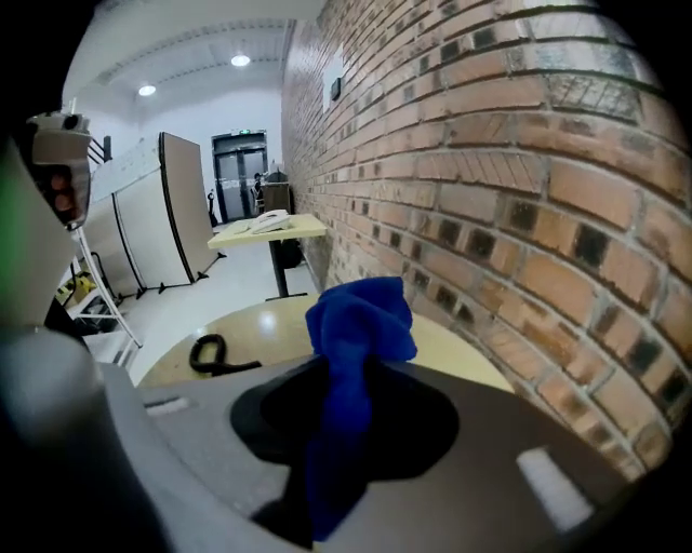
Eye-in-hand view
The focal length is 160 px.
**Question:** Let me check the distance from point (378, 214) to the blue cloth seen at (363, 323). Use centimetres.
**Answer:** roughly 43.0 centimetres

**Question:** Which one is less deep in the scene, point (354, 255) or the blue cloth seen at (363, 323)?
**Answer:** the blue cloth seen at (363, 323)

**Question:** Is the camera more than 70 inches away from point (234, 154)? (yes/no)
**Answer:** yes

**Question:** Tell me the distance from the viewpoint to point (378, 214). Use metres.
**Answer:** roughly 0.468 metres

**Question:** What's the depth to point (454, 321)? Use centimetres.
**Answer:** roughly 28.8 centimetres

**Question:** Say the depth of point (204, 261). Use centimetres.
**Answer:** roughly 210.6 centimetres

